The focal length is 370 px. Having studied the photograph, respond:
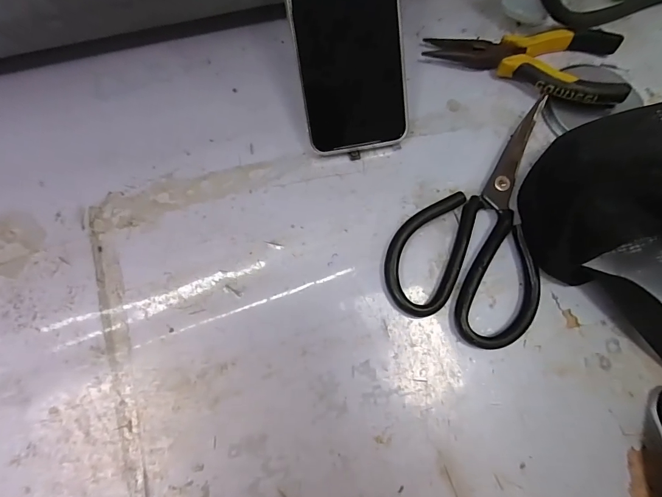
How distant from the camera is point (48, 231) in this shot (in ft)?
0.854

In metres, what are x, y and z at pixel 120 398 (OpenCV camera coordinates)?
(-0.133, 0.095, 0.233)

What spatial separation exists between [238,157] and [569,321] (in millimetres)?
266

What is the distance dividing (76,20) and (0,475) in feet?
0.993

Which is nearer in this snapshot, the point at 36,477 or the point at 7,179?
the point at 36,477

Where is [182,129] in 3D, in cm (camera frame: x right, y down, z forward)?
(-11.5, -9.3, 28.6)

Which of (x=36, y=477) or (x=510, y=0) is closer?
(x=36, y=477)

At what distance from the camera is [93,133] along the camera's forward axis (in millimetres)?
282

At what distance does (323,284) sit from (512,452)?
0.524 feet

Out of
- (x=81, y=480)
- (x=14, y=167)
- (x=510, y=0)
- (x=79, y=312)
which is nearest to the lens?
(x=81, y=480)

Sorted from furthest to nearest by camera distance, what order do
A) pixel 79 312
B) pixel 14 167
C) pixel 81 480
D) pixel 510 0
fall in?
pixel 510 0
pixel 14 167
pixel 79 312
pixel 81 480

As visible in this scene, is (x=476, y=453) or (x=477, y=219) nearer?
(x=476, y=453)

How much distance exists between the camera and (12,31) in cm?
25.8

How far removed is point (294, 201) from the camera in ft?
0.895

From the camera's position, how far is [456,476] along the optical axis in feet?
0.741

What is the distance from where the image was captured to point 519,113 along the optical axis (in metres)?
0.302

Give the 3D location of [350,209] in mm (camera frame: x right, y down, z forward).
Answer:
(15, -29, 272)

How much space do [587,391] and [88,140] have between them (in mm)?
399

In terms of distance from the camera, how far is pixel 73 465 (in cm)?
22.2

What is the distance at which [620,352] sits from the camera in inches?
9.73

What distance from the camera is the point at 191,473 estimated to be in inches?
8.78

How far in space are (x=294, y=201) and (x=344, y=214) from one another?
38 mm

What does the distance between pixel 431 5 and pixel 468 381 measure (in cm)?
31.7
